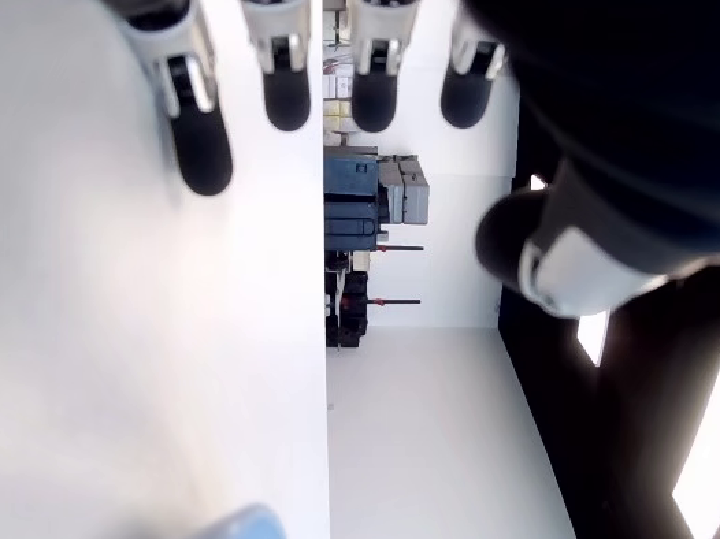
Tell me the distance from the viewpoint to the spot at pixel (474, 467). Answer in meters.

The spot at pixel (474, 467) sits about 3.365 meters away.

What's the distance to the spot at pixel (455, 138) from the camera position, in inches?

Looks like 162.2 inches.

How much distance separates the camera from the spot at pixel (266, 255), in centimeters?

It's about 25.6 centimeters away.

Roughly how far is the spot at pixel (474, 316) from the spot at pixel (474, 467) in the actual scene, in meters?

About 1.769 meters apart.

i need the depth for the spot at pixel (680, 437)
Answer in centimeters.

Roughly 245.4 centimeters.

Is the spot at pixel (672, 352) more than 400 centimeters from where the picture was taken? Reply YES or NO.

NO

